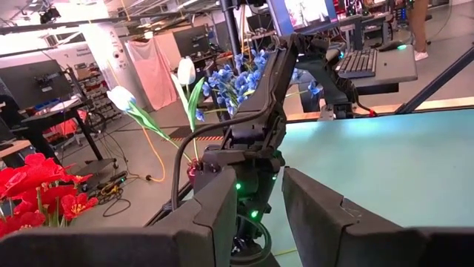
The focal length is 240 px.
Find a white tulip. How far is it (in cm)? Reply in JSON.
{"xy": [121, 96], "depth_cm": 39.1}
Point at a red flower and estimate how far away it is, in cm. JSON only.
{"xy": [76, 204], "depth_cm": 22.8}
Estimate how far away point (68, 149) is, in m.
4.17
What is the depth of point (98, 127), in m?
3.44
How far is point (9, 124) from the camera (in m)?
2.58
